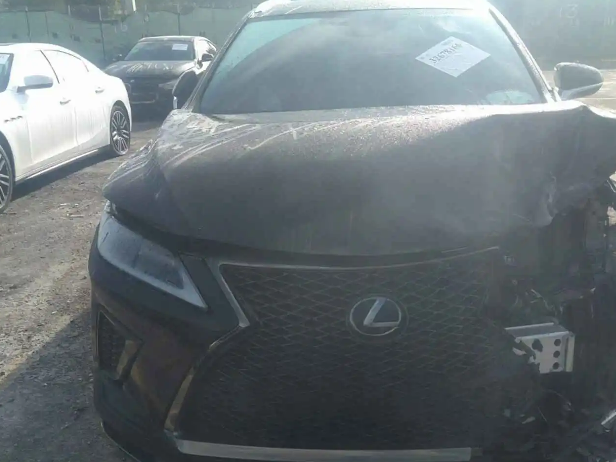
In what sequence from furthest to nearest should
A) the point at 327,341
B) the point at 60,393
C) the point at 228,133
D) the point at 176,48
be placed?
the point at 176,48 > the point at 60,393 > the point at 228,133 > the point at 327,341

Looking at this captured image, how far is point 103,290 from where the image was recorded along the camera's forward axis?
221 centimetres

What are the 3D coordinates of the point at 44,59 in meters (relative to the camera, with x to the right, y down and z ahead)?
(-2.85, -1.86, 7.72)

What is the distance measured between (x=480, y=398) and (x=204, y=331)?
80cm

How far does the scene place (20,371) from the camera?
3595mm

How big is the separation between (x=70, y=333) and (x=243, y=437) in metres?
2.29

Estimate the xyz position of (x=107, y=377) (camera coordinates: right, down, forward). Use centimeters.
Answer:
(-64, 47, 226)

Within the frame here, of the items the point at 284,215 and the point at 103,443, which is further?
the point at 103,443

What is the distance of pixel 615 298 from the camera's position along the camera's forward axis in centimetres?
232

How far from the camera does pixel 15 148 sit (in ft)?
21.9

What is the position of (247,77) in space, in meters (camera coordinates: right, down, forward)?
(-0.30, -0.76, 3.55)

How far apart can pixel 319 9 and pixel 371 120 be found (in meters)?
1.75

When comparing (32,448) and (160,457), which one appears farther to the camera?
(32,448)

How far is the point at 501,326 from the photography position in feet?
6.53

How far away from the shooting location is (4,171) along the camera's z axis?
6505 mm

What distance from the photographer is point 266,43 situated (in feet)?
12.5

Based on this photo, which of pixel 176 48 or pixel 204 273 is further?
pixel 176 48

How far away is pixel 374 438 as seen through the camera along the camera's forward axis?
2.01m

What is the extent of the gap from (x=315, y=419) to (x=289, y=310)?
33 cm

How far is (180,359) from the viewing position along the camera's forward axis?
6.54 ft

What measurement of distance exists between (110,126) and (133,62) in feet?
17.2

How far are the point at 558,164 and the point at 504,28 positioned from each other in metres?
1.93

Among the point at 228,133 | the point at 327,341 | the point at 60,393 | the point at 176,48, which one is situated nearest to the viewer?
the point at 327,341
